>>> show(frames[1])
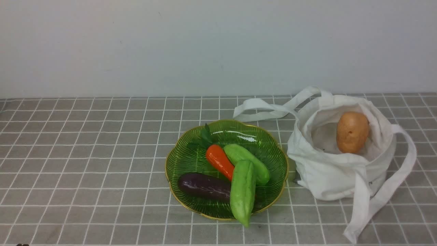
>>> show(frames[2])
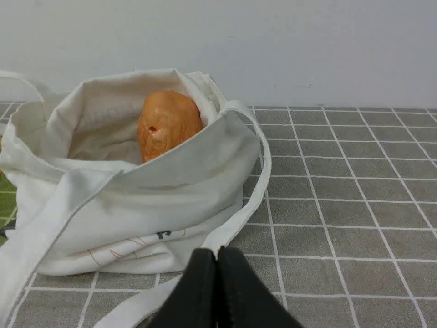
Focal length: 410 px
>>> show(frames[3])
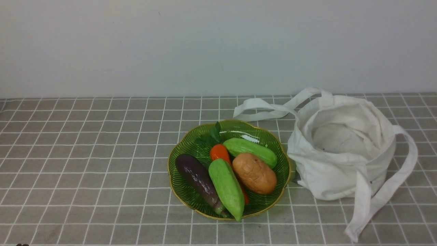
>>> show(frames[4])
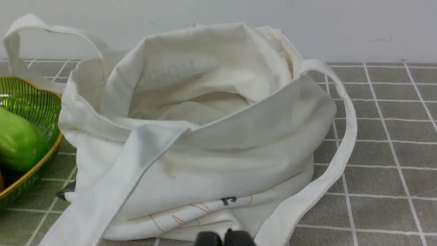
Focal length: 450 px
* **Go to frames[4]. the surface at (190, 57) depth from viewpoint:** 16.3in
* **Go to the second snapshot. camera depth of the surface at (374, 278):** 13.4in
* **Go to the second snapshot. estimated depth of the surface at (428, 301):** 12.9in
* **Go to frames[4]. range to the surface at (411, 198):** 14.7in
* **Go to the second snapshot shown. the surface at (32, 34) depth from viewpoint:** 20.2in
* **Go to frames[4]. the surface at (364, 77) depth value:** 21.6in
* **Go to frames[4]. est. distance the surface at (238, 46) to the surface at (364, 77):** 8.0in
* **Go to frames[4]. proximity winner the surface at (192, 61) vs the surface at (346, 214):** the surface at (346, 214)
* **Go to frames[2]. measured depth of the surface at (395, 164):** 19.0in
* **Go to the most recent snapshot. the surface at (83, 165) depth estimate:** 12.5in
